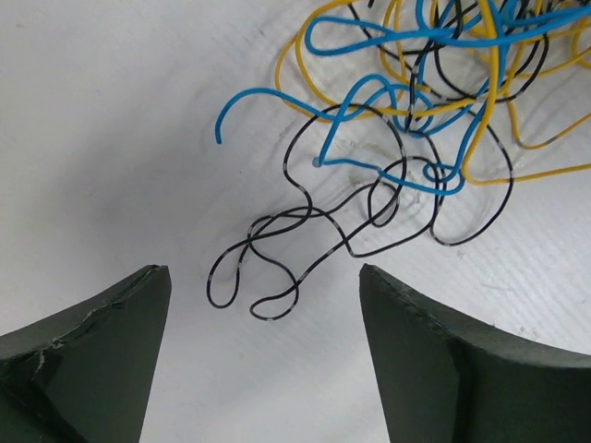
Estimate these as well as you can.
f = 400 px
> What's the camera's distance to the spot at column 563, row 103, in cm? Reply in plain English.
Close to 17.0 cm.
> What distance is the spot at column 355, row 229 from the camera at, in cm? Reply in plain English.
About 17.7 cm.
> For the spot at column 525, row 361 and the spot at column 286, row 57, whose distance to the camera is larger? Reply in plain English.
The spot at column 286, row 57.
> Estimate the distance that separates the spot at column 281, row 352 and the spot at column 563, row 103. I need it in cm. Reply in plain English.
approx 16.2 cm
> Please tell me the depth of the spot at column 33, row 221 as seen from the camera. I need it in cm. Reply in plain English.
Estimated at 16.4 cm.
